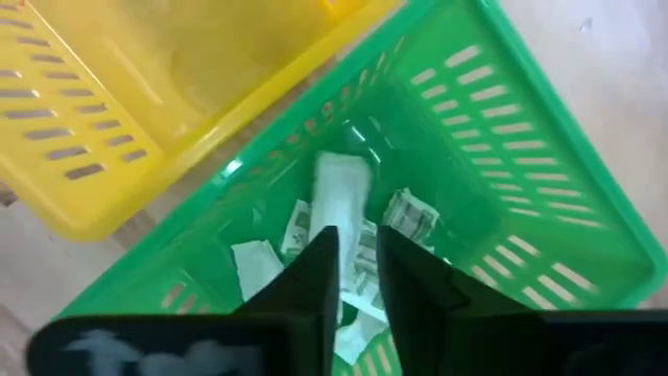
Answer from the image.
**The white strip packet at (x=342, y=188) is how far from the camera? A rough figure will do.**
5 in

